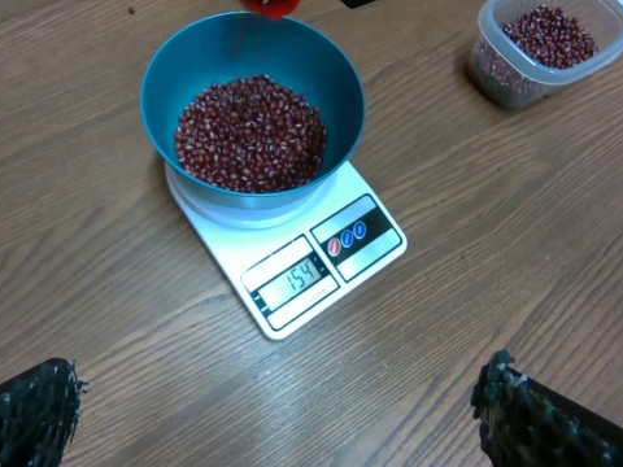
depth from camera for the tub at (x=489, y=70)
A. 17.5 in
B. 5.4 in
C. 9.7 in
A
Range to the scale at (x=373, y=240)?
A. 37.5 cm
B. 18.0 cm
A
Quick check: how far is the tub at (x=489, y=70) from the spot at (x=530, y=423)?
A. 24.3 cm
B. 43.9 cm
B
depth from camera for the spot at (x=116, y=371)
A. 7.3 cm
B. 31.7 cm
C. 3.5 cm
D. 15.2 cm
B
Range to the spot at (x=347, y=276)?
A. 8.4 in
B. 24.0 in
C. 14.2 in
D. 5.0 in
C
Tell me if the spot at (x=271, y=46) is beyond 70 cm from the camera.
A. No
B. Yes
A
